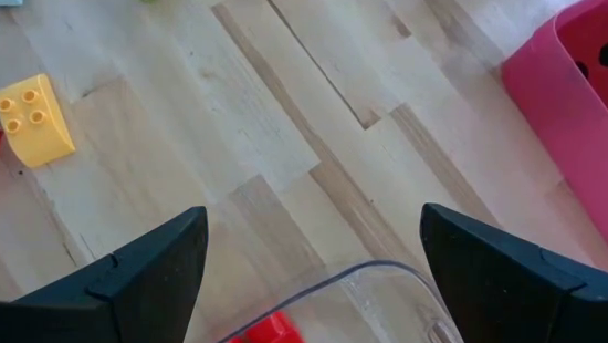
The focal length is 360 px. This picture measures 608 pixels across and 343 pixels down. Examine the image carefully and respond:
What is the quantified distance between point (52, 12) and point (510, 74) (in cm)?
37.2

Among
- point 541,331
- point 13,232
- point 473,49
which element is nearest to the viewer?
point 541,331

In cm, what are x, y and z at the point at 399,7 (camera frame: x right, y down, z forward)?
(8.3, -14.2, 31.3)

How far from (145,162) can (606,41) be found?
34.6 centimetres

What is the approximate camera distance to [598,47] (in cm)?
27.2

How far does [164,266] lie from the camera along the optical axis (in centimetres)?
7.5

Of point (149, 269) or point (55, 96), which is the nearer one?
point (149, 269)

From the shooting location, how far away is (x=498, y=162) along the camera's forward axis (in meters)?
0.300

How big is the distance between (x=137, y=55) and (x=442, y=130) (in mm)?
250

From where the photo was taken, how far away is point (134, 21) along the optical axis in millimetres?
279

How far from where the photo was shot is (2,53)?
0.854ft

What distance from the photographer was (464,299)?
0.290ft

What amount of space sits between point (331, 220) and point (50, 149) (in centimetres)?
20.5

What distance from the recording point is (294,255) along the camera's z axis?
0.265m

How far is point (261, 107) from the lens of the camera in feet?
0.921

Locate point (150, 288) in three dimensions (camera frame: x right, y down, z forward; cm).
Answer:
(-3.0, 2.3, 6.9)

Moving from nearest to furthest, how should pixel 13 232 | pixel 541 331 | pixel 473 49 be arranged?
pixel 541 331 < pixel 13 232 < pixel 473 49

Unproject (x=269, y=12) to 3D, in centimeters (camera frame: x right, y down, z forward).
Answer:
(-2.9, -13.1, 29.6)

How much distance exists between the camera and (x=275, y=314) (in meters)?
0.240

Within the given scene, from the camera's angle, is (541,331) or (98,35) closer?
(541,331)

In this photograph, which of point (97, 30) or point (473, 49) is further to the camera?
point (473, 49)

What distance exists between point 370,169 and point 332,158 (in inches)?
1.24

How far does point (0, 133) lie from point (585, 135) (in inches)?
16.64
